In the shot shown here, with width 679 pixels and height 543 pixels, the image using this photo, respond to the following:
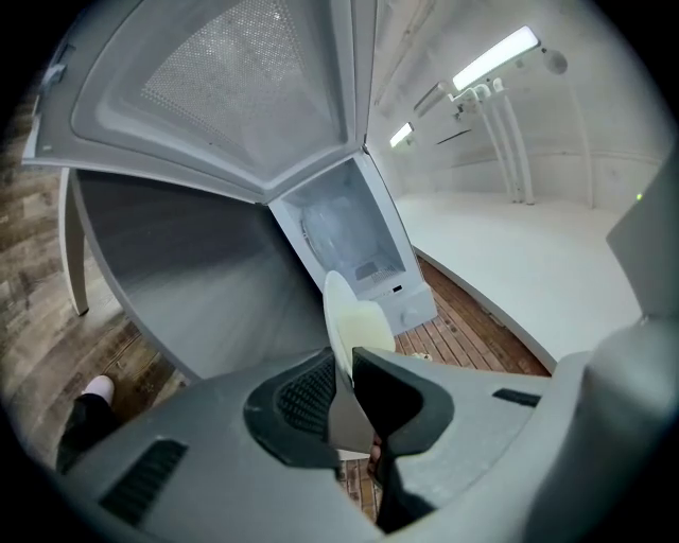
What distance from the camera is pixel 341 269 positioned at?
0.59 metres

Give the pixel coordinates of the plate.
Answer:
(349, 329)

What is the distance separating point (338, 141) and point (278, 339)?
12.71 inches

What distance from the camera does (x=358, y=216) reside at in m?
0.58

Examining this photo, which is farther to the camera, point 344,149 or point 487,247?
point 487,247

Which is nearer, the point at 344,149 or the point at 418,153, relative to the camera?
the point at 344,149

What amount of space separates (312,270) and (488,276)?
1.09m

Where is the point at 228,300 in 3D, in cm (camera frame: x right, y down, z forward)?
(-12.3, 3.5, 15.3)

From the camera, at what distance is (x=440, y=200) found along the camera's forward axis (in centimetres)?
248.0

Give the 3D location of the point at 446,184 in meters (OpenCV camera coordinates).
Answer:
(2.171, -1.754, 2.758)

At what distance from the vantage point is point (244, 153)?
0.16 m

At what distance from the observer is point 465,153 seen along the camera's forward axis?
1886 millimetres

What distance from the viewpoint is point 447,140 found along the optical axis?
1996 millimetres

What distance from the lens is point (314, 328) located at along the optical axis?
12.21 inches

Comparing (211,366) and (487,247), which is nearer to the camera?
(211,366)

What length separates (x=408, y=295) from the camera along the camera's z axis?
1.179 ft

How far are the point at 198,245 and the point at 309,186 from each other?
264 mm

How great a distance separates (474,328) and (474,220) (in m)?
1.30
